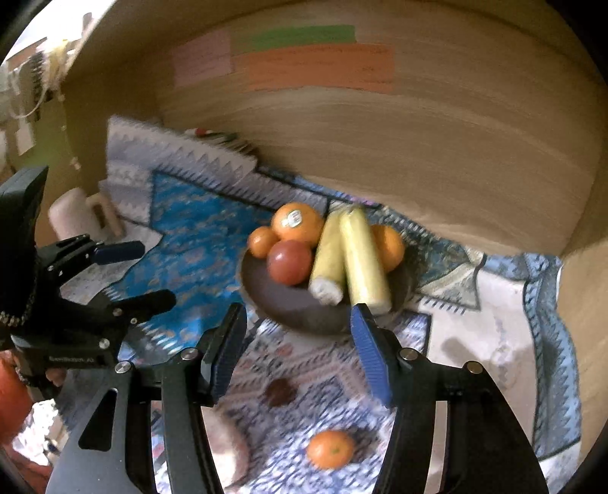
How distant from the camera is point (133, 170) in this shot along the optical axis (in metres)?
0.260

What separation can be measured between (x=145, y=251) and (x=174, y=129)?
26.8 centimetres

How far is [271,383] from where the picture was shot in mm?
184

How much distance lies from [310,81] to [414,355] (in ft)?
1.015

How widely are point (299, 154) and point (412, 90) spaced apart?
0.608 feet

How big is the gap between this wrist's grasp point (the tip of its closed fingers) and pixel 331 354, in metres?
0.097

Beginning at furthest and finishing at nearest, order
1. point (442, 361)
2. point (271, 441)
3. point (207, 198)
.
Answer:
point (207, 198), point (442, 361), point (271, 441)

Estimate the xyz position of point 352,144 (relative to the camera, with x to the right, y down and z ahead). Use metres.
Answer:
(0.071, -0.141, 0.279)

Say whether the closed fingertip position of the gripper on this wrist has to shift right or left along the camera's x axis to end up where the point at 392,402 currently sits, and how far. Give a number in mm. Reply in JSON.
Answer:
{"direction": "right", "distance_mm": 28}

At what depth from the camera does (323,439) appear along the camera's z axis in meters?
0.124

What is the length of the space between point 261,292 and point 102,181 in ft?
1.279

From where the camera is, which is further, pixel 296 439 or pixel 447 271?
pixel 447 271

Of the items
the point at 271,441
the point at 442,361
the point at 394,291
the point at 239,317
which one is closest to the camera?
the point at 239,317

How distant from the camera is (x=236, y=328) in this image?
0.098 meters

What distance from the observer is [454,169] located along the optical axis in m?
0.229

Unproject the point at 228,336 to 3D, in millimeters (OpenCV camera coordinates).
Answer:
(-28, 34, 89)

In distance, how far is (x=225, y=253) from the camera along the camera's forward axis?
303mm

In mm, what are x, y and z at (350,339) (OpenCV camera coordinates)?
(50, 84, 211)

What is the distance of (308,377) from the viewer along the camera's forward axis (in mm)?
186

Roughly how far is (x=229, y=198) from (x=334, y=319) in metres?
0.209

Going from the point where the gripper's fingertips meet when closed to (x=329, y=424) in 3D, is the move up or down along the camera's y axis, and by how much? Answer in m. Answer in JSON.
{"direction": "down", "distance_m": 0.101}

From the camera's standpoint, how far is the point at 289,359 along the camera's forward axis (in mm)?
202

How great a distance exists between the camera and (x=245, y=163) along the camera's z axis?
0.981 feet

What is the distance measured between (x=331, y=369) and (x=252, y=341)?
0.082 metres

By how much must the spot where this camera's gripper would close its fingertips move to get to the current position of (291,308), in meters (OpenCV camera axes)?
(-0.007, 0.020, 0.101)

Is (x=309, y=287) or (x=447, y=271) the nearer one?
(x=309, y=287)

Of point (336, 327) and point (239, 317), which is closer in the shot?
point (239, 317)
